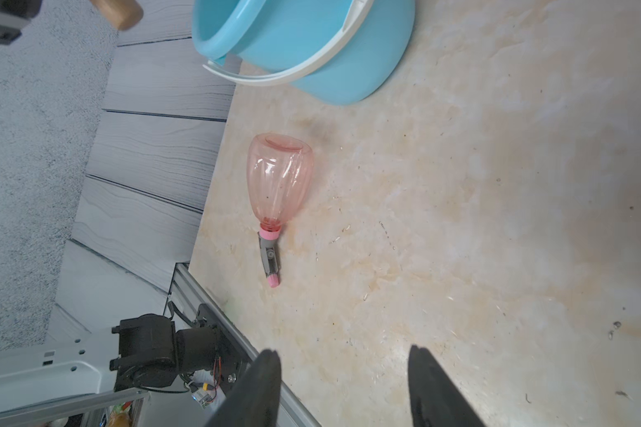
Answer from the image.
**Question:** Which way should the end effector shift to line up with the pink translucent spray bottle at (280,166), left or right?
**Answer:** left

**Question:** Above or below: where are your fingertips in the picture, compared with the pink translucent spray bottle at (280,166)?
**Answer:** below

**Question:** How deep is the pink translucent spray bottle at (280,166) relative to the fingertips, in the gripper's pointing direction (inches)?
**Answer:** about 9.9 in

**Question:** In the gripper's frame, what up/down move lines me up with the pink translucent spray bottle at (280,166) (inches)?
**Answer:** 1.3 in down

